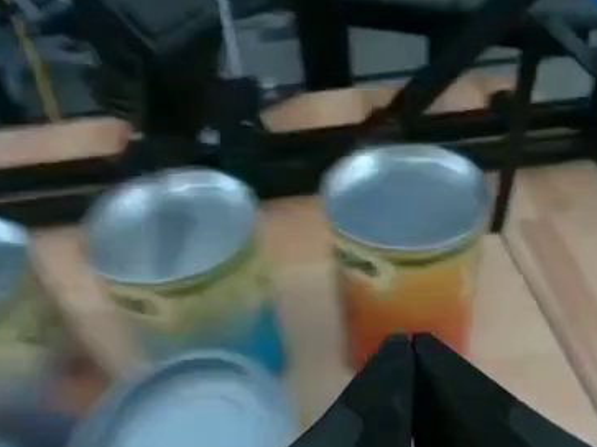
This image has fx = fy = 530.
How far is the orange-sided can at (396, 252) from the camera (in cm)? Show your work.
Physical span ≈ 5.6 cm
Opposite edges: (337, 262), (478, 239)
Span in pixels = sqrt((478 - 337)^2 + (262 - 239)^2) = 143 px
Distance = focal length * physical span / span in pixels = 530 * 5.6 / 143 = 20.8 cm
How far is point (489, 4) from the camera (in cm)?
38.0
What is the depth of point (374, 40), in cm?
72.8
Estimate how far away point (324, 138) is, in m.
0.48
